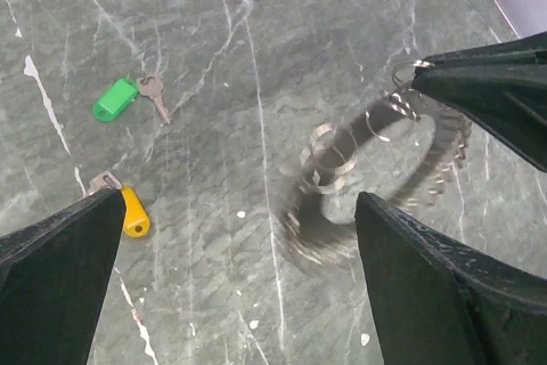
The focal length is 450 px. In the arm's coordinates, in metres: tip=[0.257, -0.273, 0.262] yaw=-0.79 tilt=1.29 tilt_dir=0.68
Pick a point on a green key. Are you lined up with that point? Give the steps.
Green key: pixel (117, 99)
Where the gripper would land if lowered vertically: (163, 281)
Offset right in the image ~ -0.056 m
Offset up in the image ~ 0.155 m
Image right, in the arm's axes = (cos(yaw), sin(yaw)) = (cos(-0.79), sin(-0.79)) = (0.704, -0.710)
Image up, in the arm's axes = (-sin(yaw), cos(yaw)) = (0.710, 0.704)
Move = offset right * image right + offset up * image up = -0.056 * (0.704, -0.710) + 0.155 * (0.710, 0.704) = (0.071, 0.149) m
New position = tip + move = (0.257, -0.273) + (0.071, 0.149) = (0.328, -0.124) m
Distance to move = sqrt(0.071**2 + 0.149**2) = 0.165 m
Lined up (within 0.02 m)? 0.165 >= 0.02, so no
